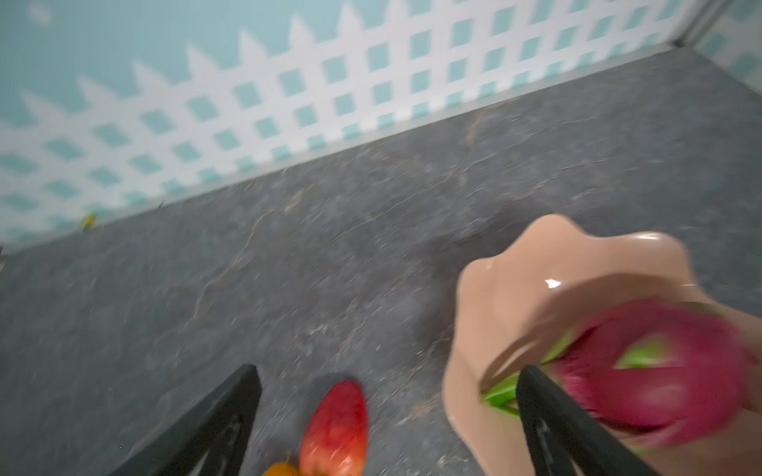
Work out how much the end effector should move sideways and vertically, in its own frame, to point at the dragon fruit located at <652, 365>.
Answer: right by 18.3 cm, then down by 7.0 cm
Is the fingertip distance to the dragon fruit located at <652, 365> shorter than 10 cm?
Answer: no
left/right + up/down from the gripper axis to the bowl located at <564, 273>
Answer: right by 18.5 cm, then down by 7.0 cm
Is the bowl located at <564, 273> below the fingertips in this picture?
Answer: no
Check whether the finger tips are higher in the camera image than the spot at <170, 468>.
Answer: yes
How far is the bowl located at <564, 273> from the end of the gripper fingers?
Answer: 25.4 cm
